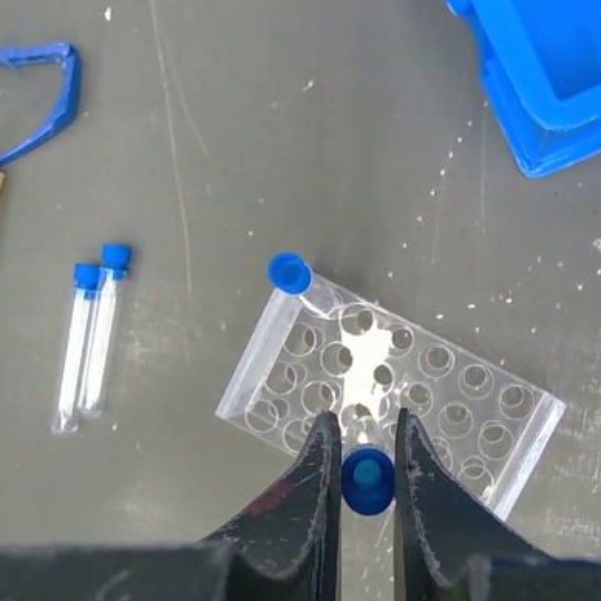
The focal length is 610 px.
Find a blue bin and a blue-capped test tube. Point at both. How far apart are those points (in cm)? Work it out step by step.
Blue bin: at (598, 54), depth ≈ 27.4 cm
Blue-capped test tube: at (87, 274), depth ≈ 29.9 cm
Gap in the image plane ≈ 26.4 cm
Depth gap = 29.9 - 27.4 = 2.5 cm
Distance = √(gap in the image plane² + depth gap²) = √(26.4² + 2.5²) = 26.5 cm
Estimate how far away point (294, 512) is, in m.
0.09
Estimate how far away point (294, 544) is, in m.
0.07
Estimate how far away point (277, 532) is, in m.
0.08
